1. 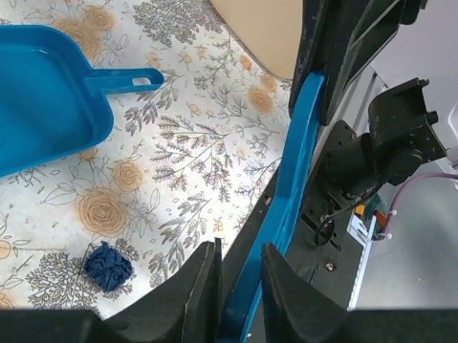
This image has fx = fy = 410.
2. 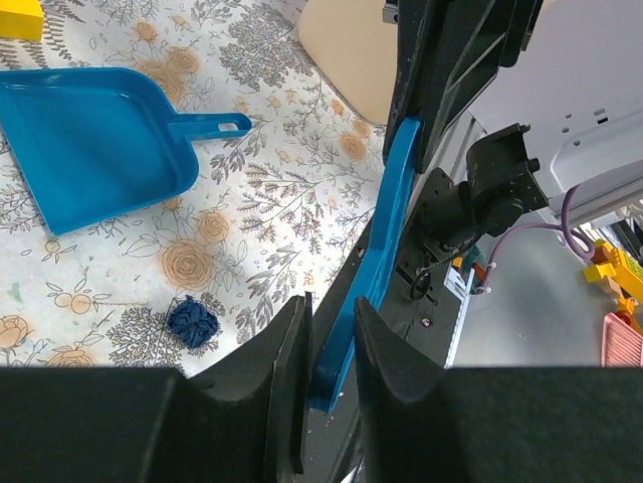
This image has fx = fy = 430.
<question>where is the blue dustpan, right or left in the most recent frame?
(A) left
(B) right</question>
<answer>A</answer>
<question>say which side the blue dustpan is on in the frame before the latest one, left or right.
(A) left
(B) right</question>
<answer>A</answer>
